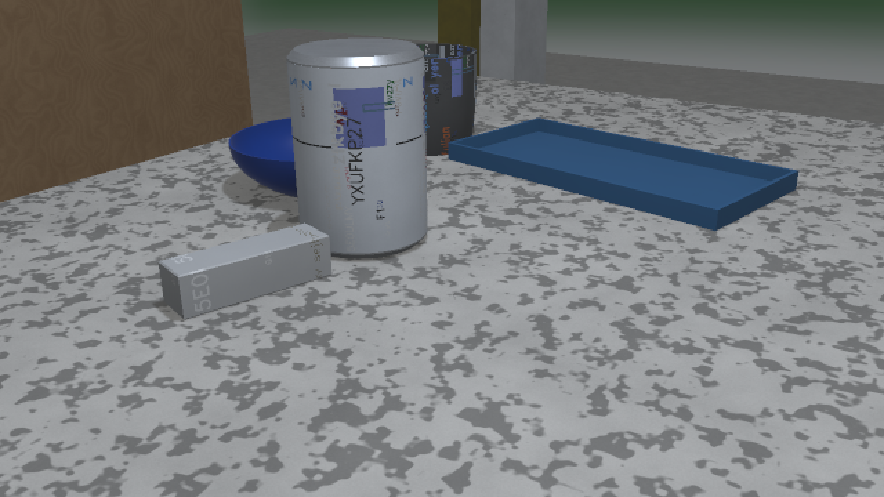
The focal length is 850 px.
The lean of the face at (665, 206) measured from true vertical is 0°.
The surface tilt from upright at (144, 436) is 90°.
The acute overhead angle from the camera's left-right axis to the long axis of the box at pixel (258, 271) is 39°.
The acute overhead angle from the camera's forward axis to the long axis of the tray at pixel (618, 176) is 45°.
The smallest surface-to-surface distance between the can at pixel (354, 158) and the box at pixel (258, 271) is 8 mm.
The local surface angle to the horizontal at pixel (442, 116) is 86°.
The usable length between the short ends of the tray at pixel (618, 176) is 217 mm.
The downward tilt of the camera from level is 22°.
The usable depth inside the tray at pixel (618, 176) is 10 mm.
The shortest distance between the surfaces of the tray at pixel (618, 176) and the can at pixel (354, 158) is 112 mm.
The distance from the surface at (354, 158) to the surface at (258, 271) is 77 mm.
